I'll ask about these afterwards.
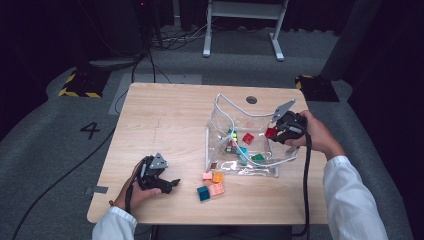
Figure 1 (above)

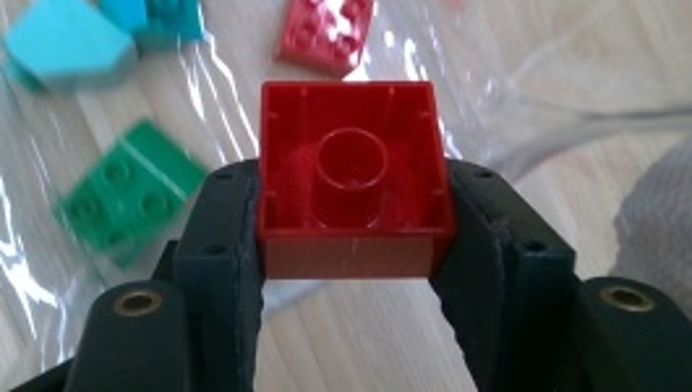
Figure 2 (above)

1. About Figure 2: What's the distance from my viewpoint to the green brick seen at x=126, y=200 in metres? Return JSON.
{"answer_m": 0.186}
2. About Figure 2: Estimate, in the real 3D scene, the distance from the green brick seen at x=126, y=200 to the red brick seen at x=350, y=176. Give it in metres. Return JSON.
{"answer_m": 0.115}
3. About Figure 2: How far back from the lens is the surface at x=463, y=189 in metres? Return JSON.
{"answer_m": 0.090}
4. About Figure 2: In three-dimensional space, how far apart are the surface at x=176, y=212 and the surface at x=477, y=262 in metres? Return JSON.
{"answer_m": 0.149}
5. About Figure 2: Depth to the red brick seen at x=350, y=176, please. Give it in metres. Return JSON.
{"answer_m": 0.099}
